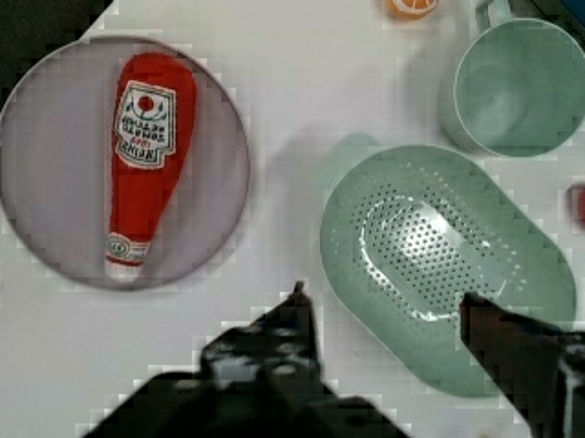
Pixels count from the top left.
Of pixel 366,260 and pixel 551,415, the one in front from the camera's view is pixel 551,415.
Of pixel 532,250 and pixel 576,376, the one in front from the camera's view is pixel 576,376.
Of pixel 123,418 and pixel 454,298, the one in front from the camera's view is pixel 123,418.
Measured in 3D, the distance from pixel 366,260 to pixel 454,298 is 9.5 cm.
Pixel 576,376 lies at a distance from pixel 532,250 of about 44.2 cm.
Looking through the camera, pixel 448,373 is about 53.4 cm away.
